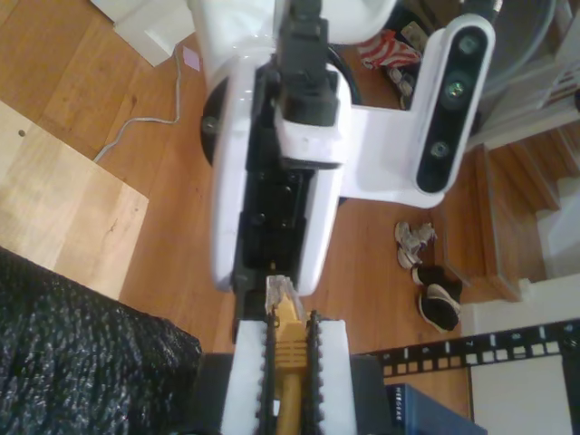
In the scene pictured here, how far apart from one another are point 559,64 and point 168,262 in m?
2.943

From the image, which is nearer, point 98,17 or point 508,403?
point 98,17

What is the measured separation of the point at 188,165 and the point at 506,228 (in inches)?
90.24

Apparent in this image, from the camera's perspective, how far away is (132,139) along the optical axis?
1.918 metres

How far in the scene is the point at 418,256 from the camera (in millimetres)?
3226

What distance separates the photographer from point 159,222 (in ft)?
6.262

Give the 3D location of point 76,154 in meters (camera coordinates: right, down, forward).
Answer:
(-0.277, -0.077, 0.698)

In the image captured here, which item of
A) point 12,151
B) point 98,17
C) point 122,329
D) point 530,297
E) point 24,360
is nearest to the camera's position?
point 24,360

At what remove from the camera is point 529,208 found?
4.102m

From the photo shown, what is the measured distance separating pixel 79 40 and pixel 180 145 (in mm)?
487

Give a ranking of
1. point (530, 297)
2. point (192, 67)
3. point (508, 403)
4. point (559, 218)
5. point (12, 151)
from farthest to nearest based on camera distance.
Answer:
point (559, 218)
point (530, 297)
point (508, 403)
point (192, 67)
point (12, 151)

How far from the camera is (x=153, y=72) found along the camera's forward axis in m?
2.086

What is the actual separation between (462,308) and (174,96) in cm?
230.1

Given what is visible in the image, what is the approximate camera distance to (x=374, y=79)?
11.482ft

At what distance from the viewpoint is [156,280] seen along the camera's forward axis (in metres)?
1.838

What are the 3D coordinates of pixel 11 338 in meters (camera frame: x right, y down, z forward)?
(-0.241, 0.104, 0.469)

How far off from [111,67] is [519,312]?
2.590 m

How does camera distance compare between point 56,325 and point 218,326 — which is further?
point 218,326

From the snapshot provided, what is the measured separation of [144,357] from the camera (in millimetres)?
564

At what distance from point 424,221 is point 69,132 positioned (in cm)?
232.1

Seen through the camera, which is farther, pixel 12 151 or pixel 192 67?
pixel 192 67

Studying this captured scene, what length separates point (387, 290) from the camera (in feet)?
9.529

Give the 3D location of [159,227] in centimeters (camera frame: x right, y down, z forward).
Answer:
(-47.4, 3.9, 190.4)
